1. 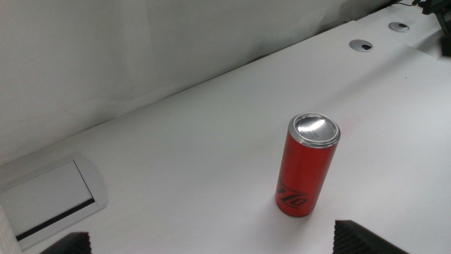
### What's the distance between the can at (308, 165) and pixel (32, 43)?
Approx. 35.5 cm

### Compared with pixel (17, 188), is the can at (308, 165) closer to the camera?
Yes

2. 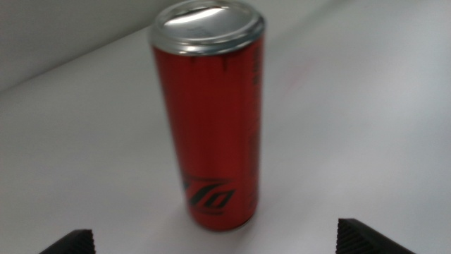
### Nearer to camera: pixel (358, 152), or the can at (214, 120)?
The can at (214, 120)

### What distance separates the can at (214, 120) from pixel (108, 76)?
Approx. 23.8 cm

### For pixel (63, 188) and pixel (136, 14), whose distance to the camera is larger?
Pixel (136, 14)

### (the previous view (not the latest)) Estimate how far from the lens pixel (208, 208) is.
Approx. 42.9 cm

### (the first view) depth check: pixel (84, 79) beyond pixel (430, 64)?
No

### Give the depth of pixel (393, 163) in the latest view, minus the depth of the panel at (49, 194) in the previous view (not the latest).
-21.4 cm

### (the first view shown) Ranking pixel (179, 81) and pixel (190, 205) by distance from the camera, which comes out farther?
Pixel (179, 81)

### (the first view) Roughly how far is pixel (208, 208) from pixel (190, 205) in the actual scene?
Approx. 2.5 cm

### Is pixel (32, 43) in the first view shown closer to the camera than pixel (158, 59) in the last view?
No

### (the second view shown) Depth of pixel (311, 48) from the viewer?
Approx. 34.9 cm

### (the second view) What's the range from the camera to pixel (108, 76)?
Approx. 34.5 cm

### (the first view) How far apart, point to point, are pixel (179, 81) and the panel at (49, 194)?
Approx. 27.6 cm

